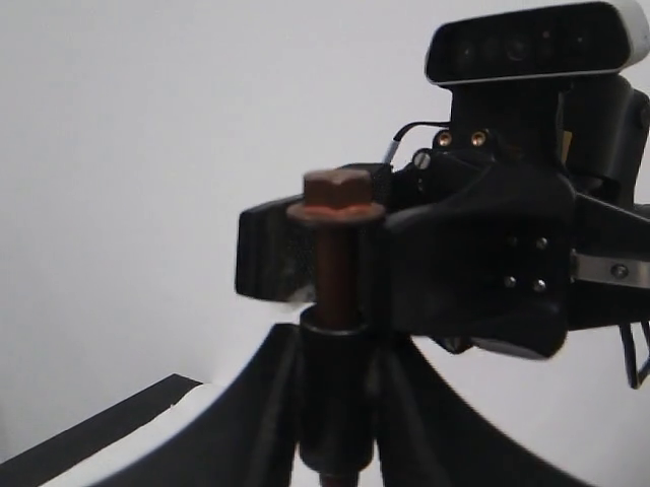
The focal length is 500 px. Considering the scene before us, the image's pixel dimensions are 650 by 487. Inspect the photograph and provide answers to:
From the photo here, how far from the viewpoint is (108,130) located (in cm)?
86.1

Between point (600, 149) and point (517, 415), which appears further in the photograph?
point (517, 415)

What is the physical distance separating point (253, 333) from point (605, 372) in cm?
51.5

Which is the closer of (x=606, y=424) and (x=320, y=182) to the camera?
(x=320, y=182)

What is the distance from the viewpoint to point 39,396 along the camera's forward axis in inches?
41.13

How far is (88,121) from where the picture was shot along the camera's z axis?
873 mm

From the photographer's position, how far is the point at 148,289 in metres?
0.892

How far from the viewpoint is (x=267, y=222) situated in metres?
0.124

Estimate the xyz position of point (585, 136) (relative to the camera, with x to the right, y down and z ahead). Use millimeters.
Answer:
(100, -33, 195)

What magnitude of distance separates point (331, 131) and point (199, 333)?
423 millimetres

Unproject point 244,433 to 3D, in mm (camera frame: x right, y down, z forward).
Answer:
(-12, 31, 73)

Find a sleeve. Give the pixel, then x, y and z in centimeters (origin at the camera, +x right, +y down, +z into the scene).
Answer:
(335, 351), at (0.2, 2.6, 10.1)

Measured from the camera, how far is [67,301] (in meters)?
0.970

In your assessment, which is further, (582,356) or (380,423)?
(582,356)

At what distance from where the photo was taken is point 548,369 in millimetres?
685

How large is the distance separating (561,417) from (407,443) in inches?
28.53

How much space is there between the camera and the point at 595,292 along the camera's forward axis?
0.165 m

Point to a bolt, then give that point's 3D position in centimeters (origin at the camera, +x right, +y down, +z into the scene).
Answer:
[335,254], at (0.2, 0.6, 10.0)

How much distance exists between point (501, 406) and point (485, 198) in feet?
2.214
